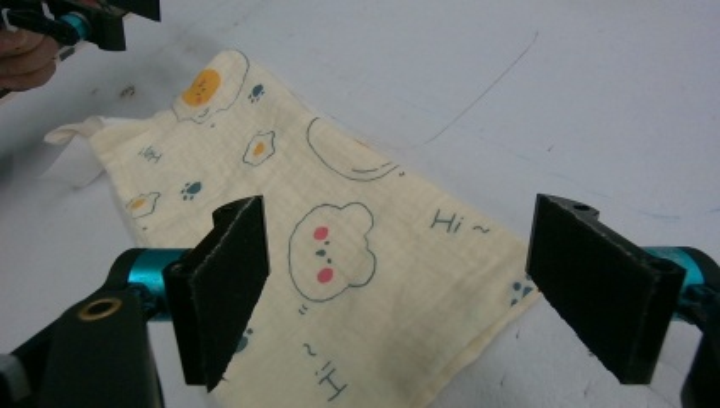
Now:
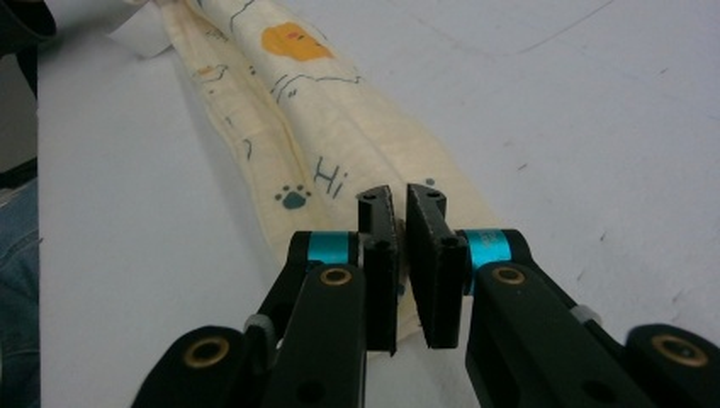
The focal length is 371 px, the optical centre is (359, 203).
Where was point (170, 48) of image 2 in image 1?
[104, 173]
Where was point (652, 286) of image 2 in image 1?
[564, 381]
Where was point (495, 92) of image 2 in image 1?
[408, 189]
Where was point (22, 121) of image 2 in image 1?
out of view
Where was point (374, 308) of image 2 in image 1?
on the gripper
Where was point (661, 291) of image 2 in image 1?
[572, 385]
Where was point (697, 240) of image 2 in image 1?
hidden
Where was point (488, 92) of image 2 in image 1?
[402, 189]
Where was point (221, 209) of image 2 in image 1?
[169, 354]
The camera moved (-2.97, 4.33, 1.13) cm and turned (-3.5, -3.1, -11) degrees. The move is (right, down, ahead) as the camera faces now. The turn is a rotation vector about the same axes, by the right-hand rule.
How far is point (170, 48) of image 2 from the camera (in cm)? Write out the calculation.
Same point in image 1: (104, 173)
Lens distortion: small
Corrected for the turn = (104, 173) rotated by (3.5, 3.1, 11) degrees = (142, 106)
Disparity in y = 106 − 48 = 58 px
Pixels from centre = 106 − 203 = -97 px
Depth = (focal length × move down − pixels from centre × move ahead) ÷ disparity = (371 × 4.33 − (-97) × 1.13) ÷ 58 = (1606.43 − (-109.61)) ÷ 58 = 1716.04 ÷ 58 = 29.6 cm
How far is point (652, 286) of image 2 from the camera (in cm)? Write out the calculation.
Same point in image 1: (564, 381)
Lens distortion: small
Corrected for the turn = (564, 381) rotated by (3.5, 3.1, 11) degrees = (548, 396)
Disparity in y = 396 − 286 = 110 px
Pixels from centre = 396 − 203 = 193 px
Depth = (focal length × move down − pixels from centre × move ahead) ÷ disparity = (371 × 4.33 − 193 × 1.13) ÷ 110 = (1606.43 − 218.09) ÷ 110 = 1388.34 ÷ 110 = 12.6 cm
